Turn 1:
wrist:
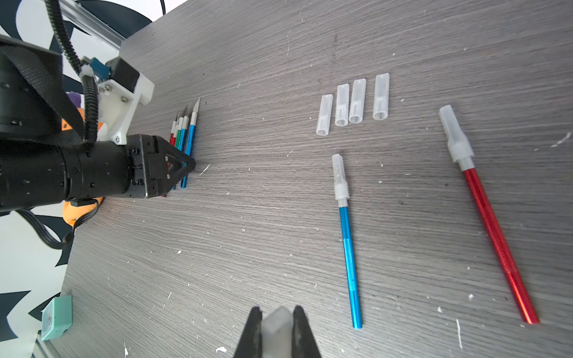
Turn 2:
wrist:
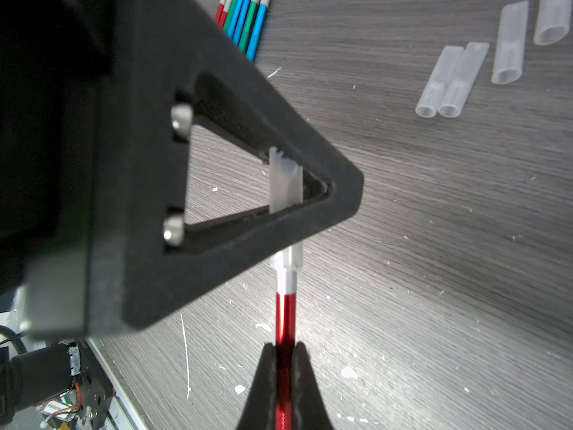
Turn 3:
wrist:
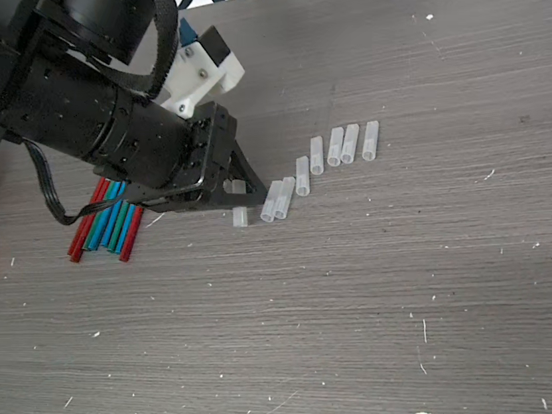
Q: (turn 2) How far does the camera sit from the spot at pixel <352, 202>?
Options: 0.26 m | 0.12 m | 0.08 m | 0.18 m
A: 0.08 m
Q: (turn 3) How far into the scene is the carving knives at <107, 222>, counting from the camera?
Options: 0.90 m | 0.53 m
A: 0.53 m
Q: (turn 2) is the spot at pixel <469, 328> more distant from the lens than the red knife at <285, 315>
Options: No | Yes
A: Yes
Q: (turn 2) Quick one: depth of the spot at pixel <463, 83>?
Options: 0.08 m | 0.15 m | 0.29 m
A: 0.15 m
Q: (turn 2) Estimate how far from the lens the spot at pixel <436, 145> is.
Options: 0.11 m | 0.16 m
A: 0.16 m
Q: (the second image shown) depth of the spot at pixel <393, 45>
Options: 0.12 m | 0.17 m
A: 0.17 m
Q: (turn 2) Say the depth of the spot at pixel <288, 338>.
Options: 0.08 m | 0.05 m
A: 0.08 m
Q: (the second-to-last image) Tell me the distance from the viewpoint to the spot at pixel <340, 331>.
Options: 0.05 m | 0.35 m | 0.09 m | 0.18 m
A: 0.18 m
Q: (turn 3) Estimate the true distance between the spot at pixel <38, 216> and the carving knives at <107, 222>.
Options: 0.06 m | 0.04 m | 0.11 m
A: 0.11 m
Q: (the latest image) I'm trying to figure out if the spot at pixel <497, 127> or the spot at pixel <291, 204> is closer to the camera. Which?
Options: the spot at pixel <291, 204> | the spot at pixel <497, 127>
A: the spot at pixel <497, 127>
